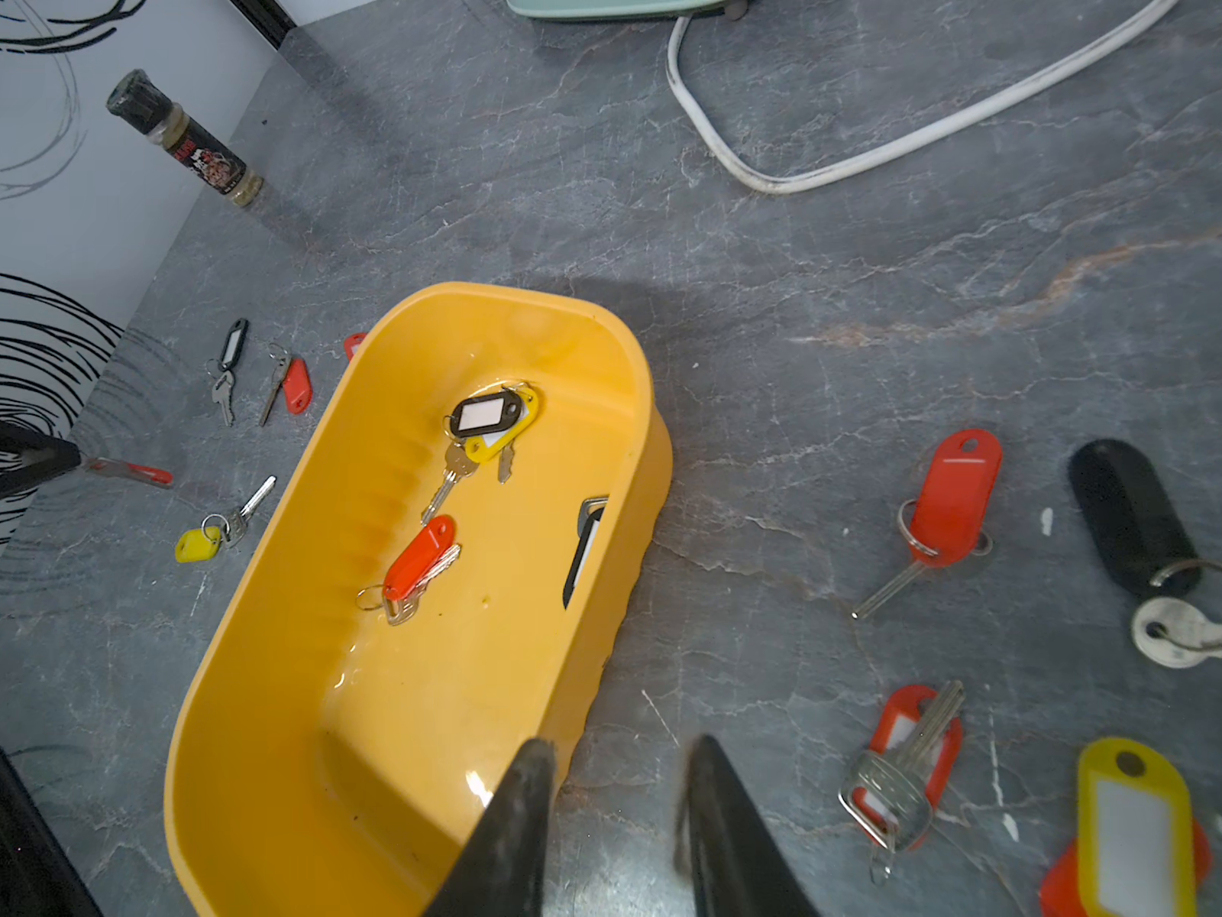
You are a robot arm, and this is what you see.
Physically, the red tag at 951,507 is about 4.9 centimeters in length.
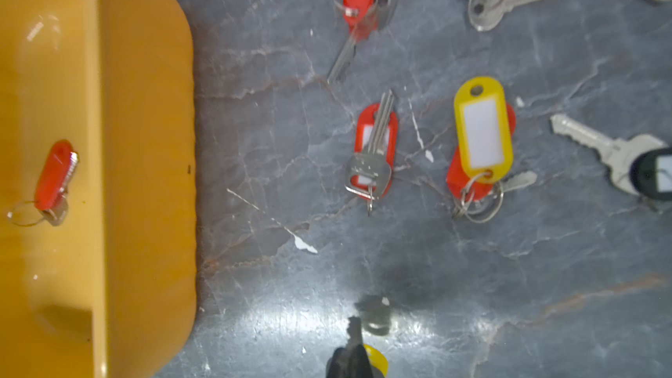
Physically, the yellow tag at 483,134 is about 5.0 centimeters in length.
